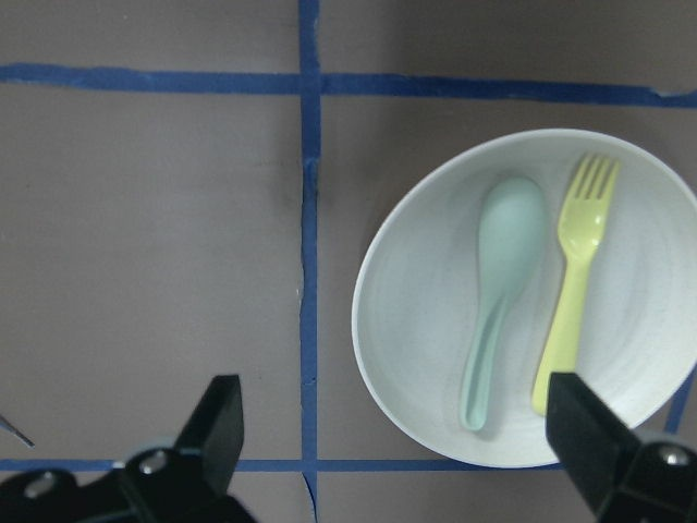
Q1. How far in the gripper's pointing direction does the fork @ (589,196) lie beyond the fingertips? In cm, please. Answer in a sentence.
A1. The along-axis distance from the fingertips to the fork @ (589,196) works out to 11.8 cm.

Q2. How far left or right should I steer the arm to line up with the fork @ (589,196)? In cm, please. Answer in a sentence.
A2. Relative to the jaws, the side-to-side position of the fork @ (589,196) is 10.6 cm to the right.

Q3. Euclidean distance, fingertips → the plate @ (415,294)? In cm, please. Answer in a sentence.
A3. Measured from the fingertips, the plate @ (415,294) is 13.1 cm away.

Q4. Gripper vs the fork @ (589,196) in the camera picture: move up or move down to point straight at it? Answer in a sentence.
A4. From the wrist cam's viewpoint, getting the tool on the fork @ (589,196) means going up.

